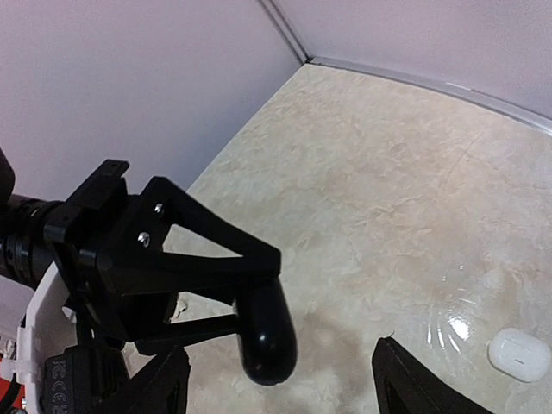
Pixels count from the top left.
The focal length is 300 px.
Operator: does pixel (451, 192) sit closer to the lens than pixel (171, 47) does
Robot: Yes
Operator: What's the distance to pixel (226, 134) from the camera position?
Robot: 65.6 centimeters
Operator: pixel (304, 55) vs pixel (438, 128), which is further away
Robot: Pixel (304, 55)
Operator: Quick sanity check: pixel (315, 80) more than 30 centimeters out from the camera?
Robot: Yes
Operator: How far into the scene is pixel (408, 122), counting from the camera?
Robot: 38.9 centimeters
